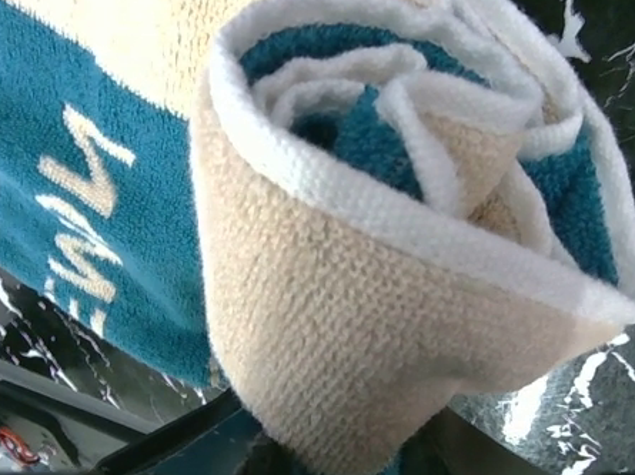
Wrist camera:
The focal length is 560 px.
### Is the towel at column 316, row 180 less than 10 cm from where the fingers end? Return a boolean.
true

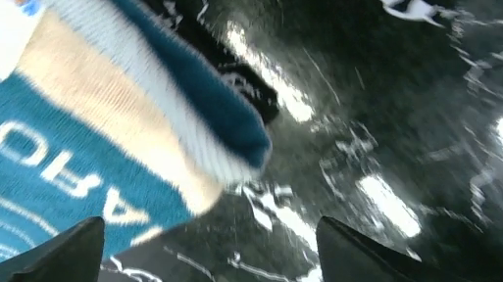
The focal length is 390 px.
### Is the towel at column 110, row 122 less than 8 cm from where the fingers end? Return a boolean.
true

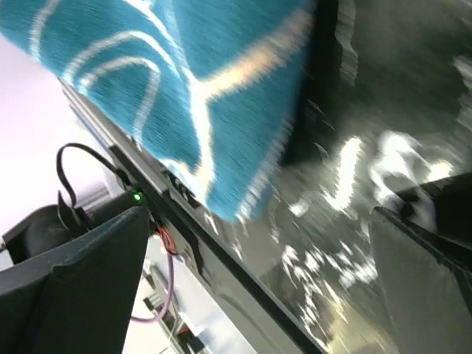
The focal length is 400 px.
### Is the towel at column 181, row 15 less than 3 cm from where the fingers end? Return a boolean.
false

